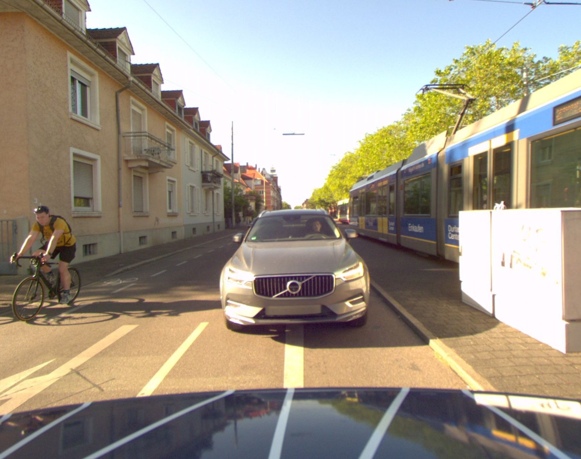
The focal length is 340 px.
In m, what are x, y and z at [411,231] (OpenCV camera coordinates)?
(3.68, 0.07, 10.36)

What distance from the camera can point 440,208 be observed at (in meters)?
8.26

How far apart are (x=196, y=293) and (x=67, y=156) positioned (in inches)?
278

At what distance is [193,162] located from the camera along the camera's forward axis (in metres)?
24.9

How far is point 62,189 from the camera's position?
34.8ft

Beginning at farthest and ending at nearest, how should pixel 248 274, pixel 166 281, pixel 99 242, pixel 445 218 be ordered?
1. pixel 99 242
2. pixel 166 281
3. pixel 445 218
4. pixel 248 274

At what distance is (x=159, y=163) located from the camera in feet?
51.3

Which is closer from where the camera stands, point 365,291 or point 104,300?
point 365,291

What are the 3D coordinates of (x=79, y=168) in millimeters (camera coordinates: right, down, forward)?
(-7384, -2111, 11762)

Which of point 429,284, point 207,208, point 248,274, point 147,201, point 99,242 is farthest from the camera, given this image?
point 207,208

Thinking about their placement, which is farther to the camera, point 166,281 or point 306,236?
point 166,281

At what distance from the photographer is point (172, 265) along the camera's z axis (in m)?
12.4

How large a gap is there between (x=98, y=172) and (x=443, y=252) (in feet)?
39.2

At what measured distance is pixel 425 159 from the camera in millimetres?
9676

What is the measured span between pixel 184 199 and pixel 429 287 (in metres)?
18.4

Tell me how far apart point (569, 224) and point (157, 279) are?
910 centimetres

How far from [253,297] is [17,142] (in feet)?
30.7

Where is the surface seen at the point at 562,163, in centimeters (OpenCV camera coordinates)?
(581, -141, 721)

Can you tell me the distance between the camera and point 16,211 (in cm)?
920

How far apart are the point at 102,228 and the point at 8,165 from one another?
13.5ft

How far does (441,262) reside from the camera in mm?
8370

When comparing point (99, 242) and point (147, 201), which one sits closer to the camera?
point (99, 242)

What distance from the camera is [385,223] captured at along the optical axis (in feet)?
43.9
